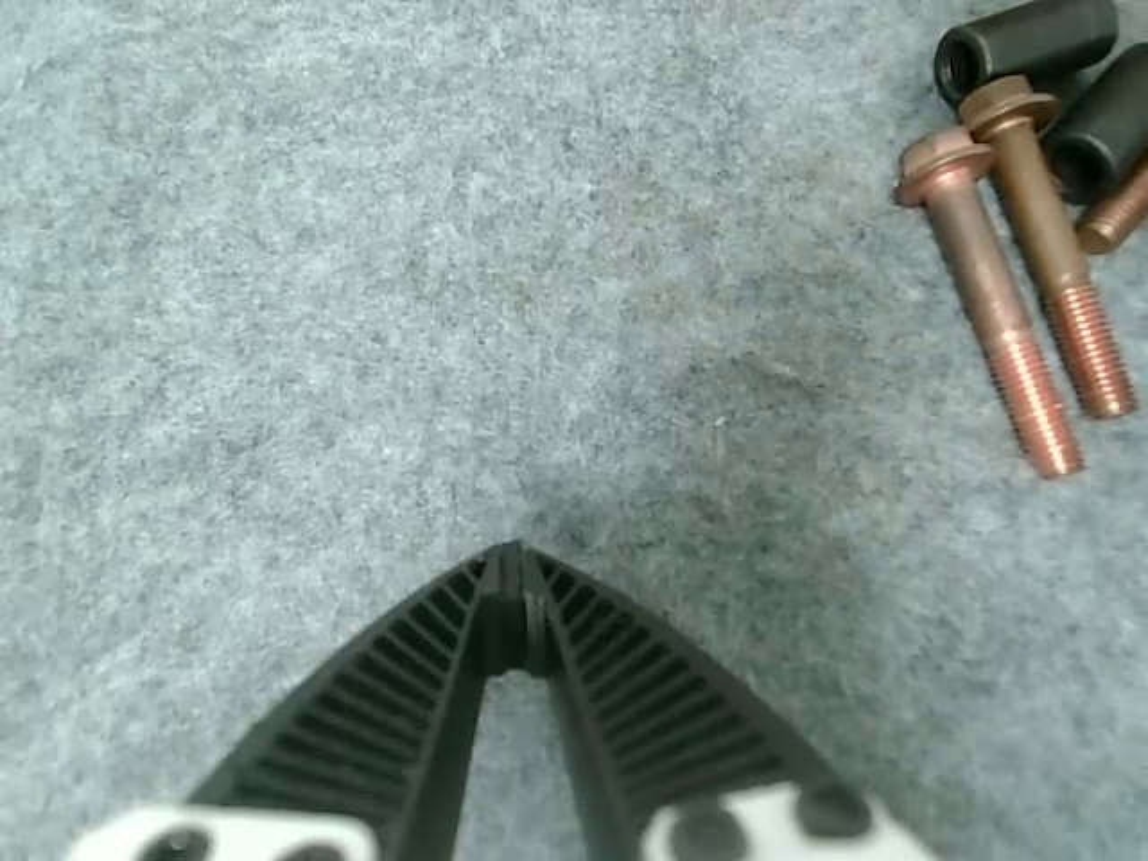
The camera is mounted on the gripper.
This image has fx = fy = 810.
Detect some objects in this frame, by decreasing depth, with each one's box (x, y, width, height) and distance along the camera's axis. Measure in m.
- copper bolt: [1076, 156, 72, 99], 0.172 m
- copper bolt: [960, 75, 177, 343], 0.171 m
- copper bolt: [897, 127, 186, 352], 0.170 m

